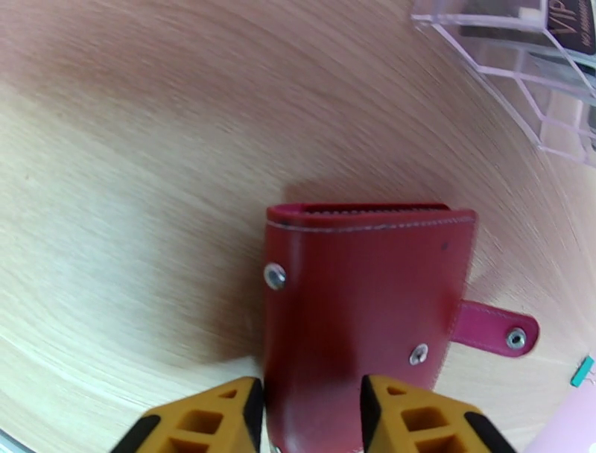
what move, relative to the hand itself, reaches the card holder @ column 372, row 298
I need it in inches. Round it. Number only. Count left and down and forward as positive.
Answer:
-1, -1, 0
